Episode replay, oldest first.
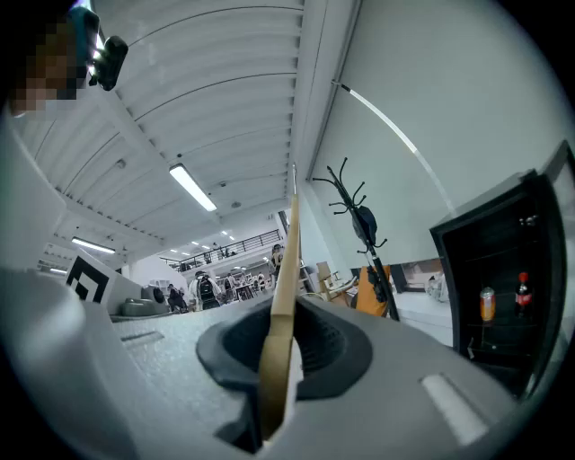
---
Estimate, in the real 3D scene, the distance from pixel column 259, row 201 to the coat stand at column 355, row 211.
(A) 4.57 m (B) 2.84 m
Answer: (B)
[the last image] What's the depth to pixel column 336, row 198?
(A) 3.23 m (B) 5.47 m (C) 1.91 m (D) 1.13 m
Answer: (C)
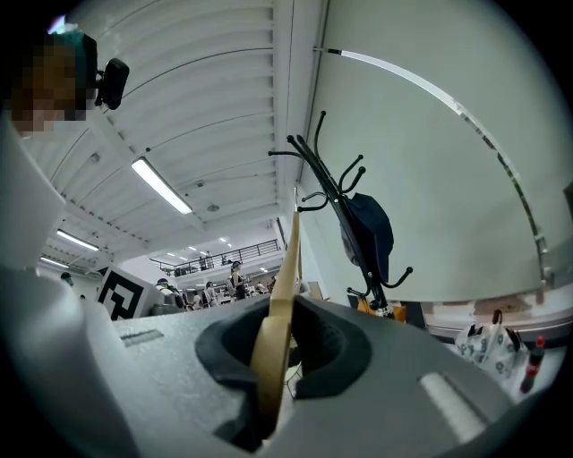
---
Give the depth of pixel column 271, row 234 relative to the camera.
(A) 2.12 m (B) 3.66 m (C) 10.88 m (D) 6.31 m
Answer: (B)
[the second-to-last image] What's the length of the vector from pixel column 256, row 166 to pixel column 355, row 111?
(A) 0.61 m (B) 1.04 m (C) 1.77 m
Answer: (C)
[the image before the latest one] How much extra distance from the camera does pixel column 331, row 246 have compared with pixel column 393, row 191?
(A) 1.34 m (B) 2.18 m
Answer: (A)
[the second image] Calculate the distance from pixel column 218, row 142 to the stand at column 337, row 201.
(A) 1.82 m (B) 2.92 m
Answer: (A)
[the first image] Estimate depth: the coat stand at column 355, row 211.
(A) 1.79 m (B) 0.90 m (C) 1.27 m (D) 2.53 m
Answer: (B)
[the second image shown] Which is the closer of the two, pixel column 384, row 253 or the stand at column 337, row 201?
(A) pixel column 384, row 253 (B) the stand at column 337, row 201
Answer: (A)
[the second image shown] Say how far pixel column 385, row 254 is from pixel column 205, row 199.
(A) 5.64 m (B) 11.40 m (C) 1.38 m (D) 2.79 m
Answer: (D)
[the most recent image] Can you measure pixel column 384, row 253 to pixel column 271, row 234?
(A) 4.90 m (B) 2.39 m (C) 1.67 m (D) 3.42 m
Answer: (D)
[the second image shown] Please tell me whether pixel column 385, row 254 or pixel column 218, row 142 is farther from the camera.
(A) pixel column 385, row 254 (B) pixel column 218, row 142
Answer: (B)
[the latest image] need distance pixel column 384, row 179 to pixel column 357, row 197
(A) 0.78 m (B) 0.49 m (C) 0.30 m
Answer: (B)
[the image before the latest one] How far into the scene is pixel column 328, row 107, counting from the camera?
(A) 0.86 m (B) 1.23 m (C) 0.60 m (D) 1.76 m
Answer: (B)
